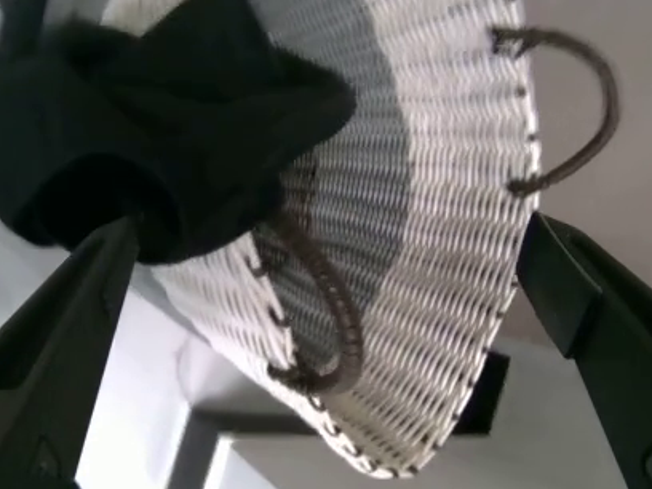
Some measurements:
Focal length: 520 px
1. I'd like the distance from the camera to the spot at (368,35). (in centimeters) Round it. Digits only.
51
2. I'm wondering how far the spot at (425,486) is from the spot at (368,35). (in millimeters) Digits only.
665
